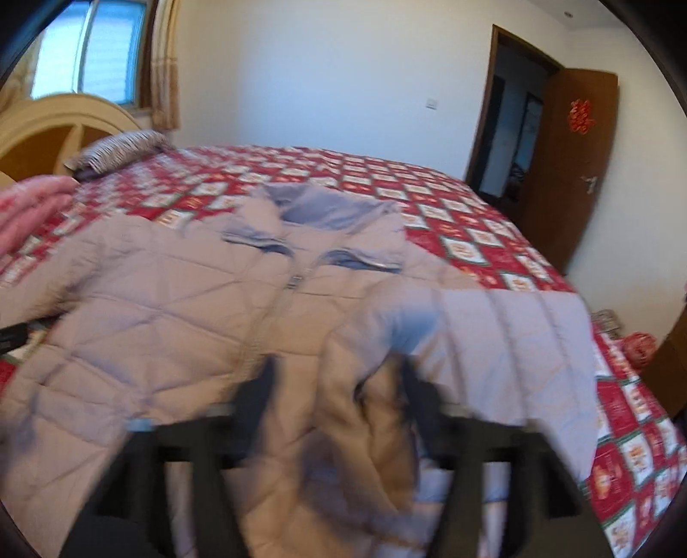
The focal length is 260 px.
how far is the jacket at pixel (171, 309) from the spot at pixel (430, 146) in real life
Give it in m. 2.255 m.
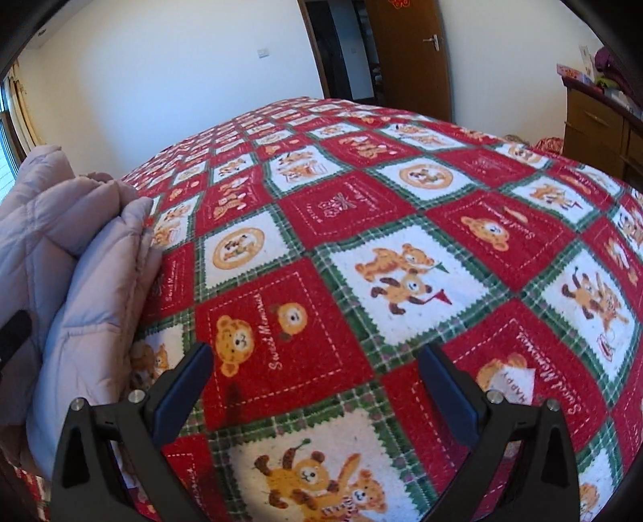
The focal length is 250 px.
how far is the bare bedspread at pixel (362, 225) from the spot at pixel (443, 221) in real life
Give it in m. 0.064 m.
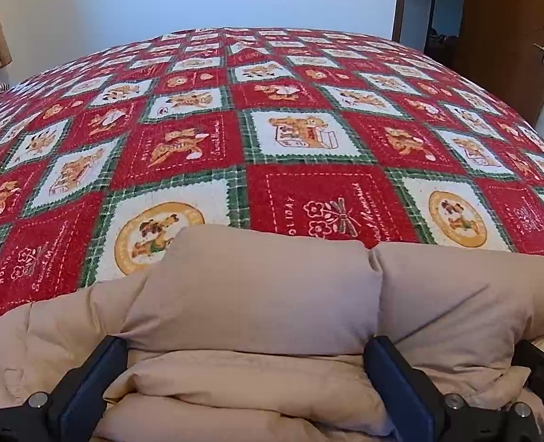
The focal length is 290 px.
how far is the spot at pixel (197, 277) from the spot at pixel (386, 391) in real life
Give it in m. 0.075 m.
